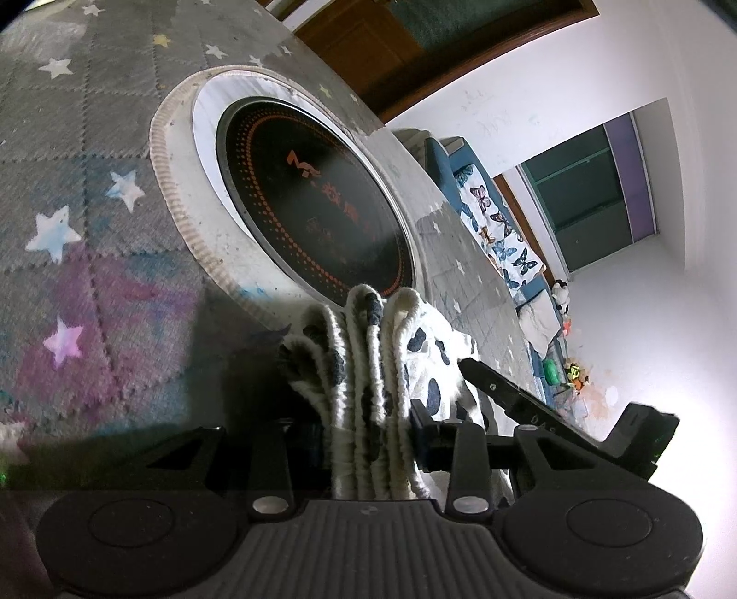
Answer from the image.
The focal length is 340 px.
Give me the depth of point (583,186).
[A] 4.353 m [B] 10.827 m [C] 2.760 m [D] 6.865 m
[C]
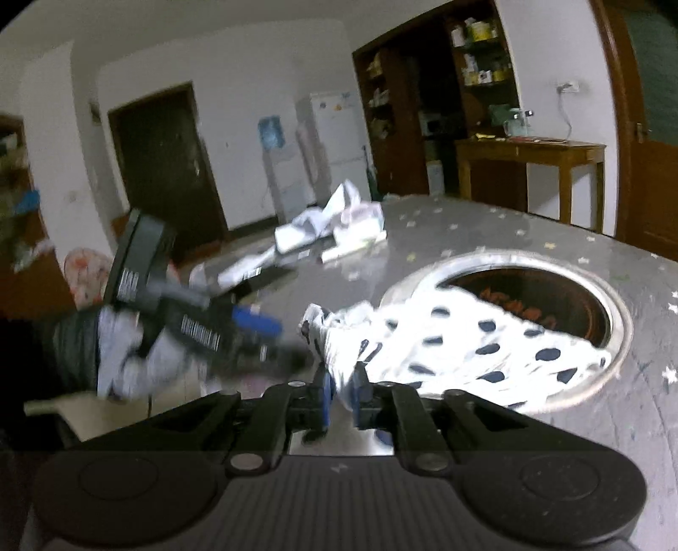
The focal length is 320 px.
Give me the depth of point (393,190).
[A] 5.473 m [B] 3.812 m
[B]
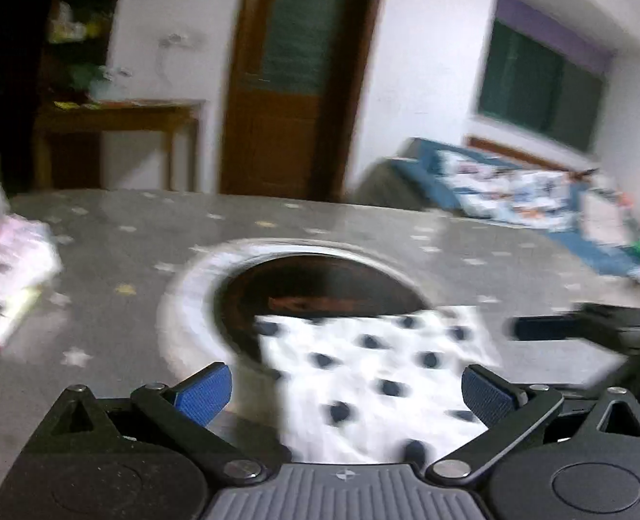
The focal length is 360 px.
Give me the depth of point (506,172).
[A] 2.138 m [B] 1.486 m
[A]
